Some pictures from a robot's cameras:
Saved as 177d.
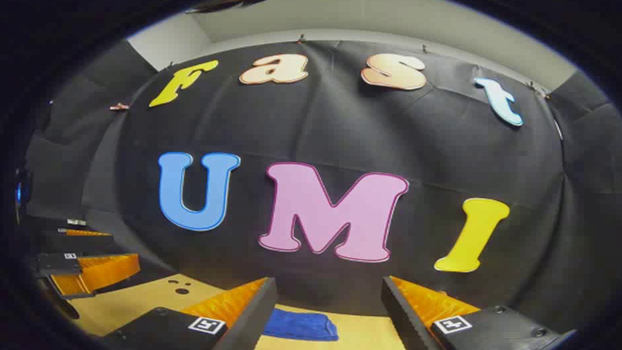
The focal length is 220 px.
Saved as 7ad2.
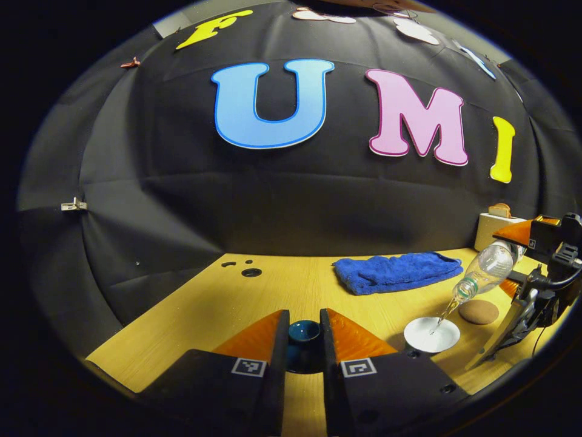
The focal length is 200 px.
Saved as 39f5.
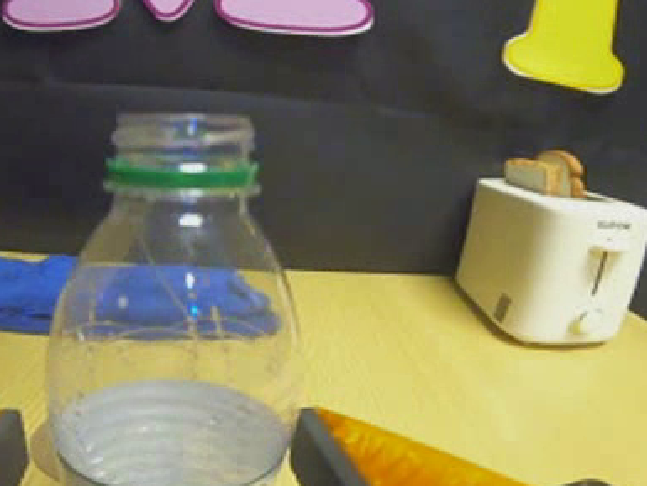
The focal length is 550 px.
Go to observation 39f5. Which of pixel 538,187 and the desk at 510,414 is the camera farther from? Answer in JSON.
{"answer": "pixel 538,187"}
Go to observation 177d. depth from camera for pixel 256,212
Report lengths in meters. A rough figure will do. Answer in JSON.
{"answer_m": 0.62}
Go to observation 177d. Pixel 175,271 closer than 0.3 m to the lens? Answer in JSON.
{"answer": false}
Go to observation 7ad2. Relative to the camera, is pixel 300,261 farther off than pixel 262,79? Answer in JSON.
{"answer": true}
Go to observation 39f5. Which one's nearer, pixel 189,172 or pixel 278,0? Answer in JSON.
{"answer": "pixel 189,172"}
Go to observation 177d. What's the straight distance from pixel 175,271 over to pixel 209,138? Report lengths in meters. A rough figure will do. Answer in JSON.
{"answer_m": 0.57}
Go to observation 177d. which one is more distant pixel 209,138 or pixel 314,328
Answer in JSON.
{"answer": "pixel 209,138"}
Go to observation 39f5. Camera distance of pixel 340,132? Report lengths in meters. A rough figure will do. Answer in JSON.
{"answer_m": 0.58}
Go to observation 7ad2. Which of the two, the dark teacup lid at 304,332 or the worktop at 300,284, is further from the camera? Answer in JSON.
{"answer": "worktop"}
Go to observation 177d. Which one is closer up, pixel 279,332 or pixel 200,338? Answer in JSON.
{"answer": "pixel 200,338"}
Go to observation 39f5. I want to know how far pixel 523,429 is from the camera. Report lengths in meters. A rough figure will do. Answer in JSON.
{"answer_m": 0.35}
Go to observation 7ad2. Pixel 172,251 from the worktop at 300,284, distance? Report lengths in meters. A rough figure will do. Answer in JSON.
{"answer_m": 0.44}
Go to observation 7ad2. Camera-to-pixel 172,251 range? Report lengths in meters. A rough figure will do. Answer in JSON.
{"answer_m": 0.55}
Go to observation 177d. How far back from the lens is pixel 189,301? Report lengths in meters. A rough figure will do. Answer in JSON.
{"answer_m": 0.53}
